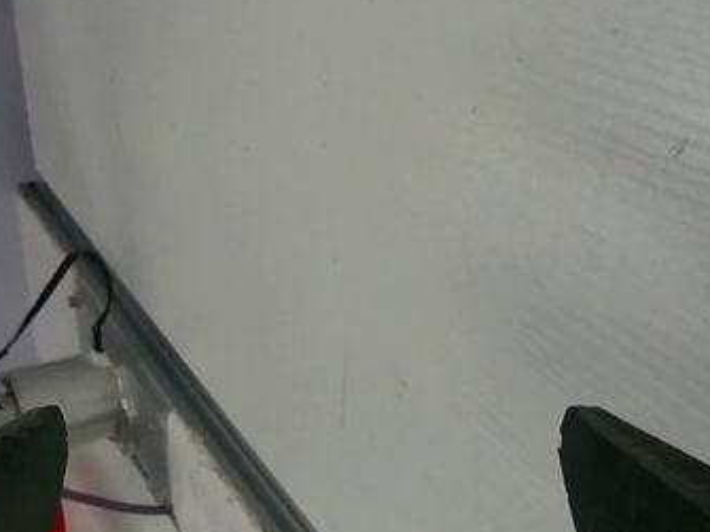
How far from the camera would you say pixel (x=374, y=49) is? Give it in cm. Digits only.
26.2
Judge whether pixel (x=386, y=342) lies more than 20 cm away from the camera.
yep
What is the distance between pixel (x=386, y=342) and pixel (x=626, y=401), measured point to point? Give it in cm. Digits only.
10.4
